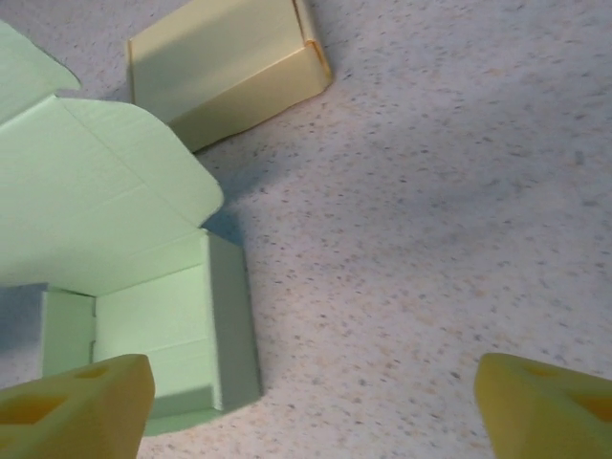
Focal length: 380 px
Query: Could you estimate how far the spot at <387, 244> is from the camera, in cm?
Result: 22.6 cm.
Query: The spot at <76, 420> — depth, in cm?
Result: 6.5 cm.
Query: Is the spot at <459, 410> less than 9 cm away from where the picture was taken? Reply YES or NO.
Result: NO.
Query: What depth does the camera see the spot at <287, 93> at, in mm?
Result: 261 mm.
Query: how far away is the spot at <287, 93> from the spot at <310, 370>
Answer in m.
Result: 0.185 m.
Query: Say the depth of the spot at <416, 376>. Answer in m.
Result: 0.202 m.
